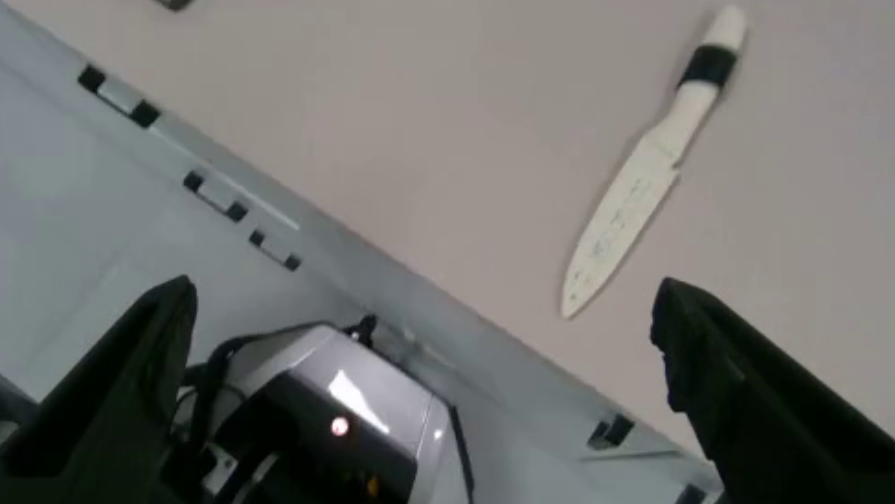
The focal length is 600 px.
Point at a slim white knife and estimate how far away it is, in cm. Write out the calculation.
Pixel: (644, 179)
Endpoints: (562, 311), (745, 18)
Size in pixels = sqrt((745 - 562)^2 + (311 - 18)^2) = 345 px
Real size: about 19.2 cm
Depth = focal length * real size / size in pixels = 600 * 19.2 / 345 = 33.4 cm
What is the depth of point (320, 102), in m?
0.377
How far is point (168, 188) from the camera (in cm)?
129.0
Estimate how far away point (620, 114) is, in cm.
33.4
